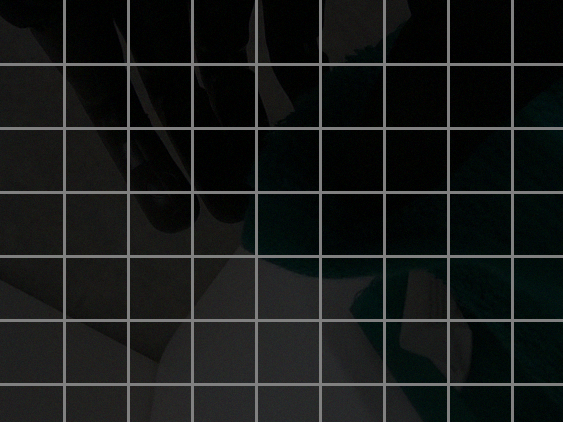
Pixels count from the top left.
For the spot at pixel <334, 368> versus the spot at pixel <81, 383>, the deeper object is the spot at pixel <81, 383>.
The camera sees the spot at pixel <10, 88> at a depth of 0.48 meters.
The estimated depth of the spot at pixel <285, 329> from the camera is 0.32 meters.
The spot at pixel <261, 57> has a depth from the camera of 0.53 meters.
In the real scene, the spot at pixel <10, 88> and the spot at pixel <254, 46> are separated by 0.30 meters, point to point.
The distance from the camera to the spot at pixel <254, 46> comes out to 0.53 meters.
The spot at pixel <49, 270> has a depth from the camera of 0.53 meters.
